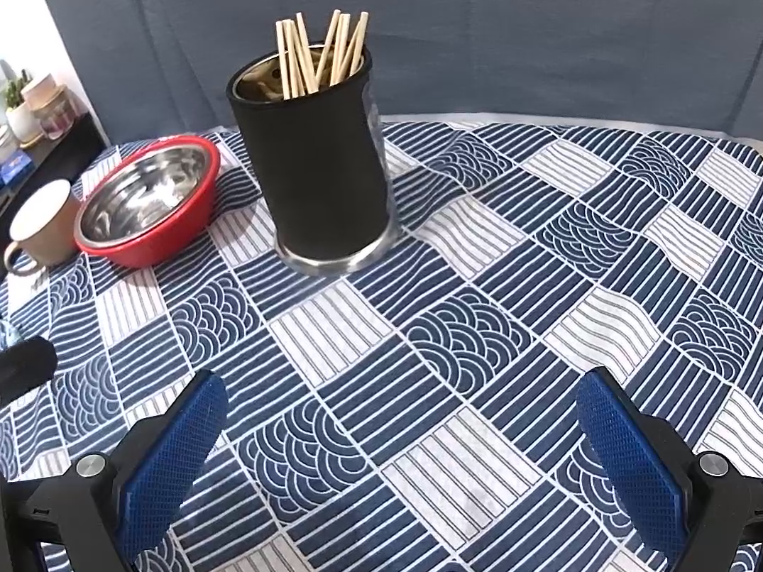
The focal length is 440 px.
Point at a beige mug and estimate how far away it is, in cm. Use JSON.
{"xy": [40, 225], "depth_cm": 36.9}
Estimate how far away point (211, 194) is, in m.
0.389
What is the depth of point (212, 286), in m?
0.366
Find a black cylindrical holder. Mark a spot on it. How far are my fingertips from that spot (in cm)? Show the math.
Where the fingertips would meet: pixel (398, 373), depth ≈ 12.9 cm
Black cylindrical holder: pixel (316, 151), depth ≈ 28.6 cm
Forward = object depth − fingertip depth = 28.6 − 12.9 = 15.7 cm
Right of the fingertips ≈ -5.4 cm
Down from the fingertips ≈ -10.5 cm
Distance = √(forward² + right² + down²) = √(15.7² + (-5.4)² + (-10.5)²) = 19.6 cm
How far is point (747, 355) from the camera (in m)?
0.257
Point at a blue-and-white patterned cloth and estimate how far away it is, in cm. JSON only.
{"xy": [403, 513], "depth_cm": 23.2}
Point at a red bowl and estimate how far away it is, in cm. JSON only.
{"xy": [178, 228], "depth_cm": 36.2}
